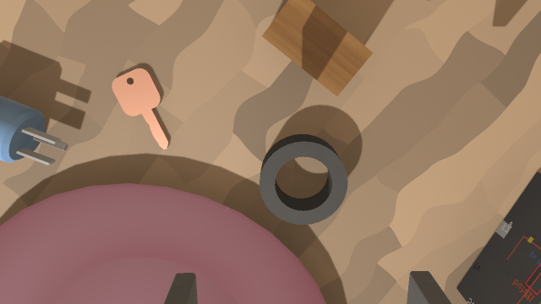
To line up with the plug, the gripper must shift left.
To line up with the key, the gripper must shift left.
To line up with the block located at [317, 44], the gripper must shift right.
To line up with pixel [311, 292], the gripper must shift right.
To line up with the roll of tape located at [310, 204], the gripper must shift right.
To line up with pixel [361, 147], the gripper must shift right.
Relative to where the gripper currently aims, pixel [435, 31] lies 8 centimeters right and 9 centimeters up.
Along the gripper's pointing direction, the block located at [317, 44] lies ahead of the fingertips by 8 centimeters.
